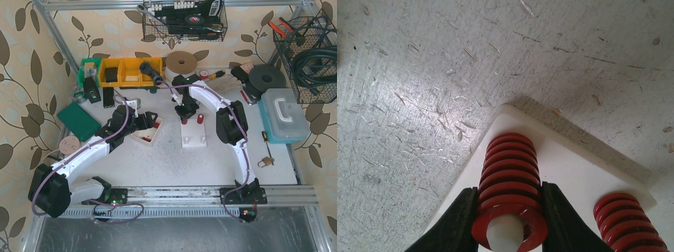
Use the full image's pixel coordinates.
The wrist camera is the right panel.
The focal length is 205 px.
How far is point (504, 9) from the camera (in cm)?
10.3
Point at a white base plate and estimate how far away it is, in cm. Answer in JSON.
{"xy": [574, 168], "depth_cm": 13.2}
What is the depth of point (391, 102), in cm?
13.4
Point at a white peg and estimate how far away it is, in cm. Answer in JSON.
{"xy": [508, 233], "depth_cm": 7.2}
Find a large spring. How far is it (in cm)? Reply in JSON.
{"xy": [508, 158], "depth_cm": 10.1}
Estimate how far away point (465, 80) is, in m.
0.12
